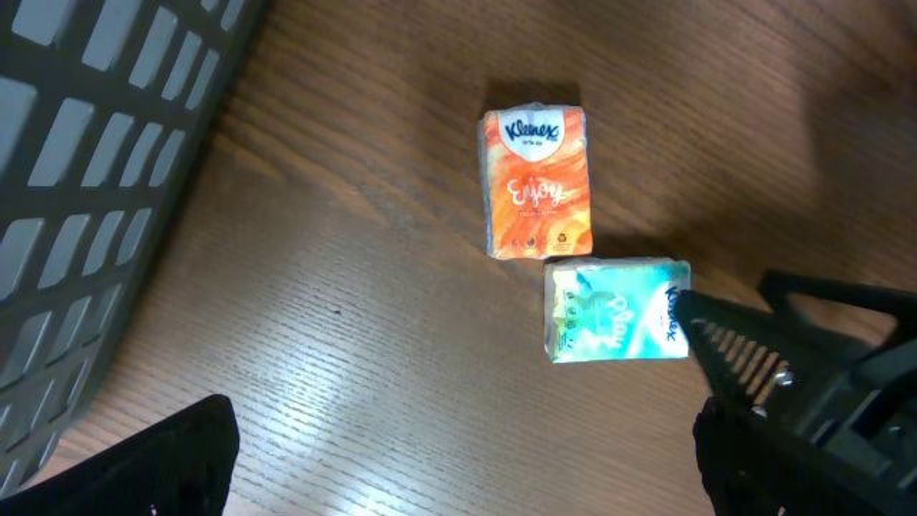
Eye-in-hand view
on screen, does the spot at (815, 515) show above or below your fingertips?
below

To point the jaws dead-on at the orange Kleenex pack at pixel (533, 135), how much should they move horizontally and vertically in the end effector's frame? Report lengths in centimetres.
3.6 cm to the right, then 2.6 cm up

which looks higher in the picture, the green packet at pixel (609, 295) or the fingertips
the green packet at pixel (609, 295)

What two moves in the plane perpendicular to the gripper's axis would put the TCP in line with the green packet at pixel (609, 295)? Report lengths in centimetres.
7.6 cm to the right, then 4.9 cm down

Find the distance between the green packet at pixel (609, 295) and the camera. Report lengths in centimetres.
23.7 cm

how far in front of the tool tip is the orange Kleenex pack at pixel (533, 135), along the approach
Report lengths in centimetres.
16.2 cm

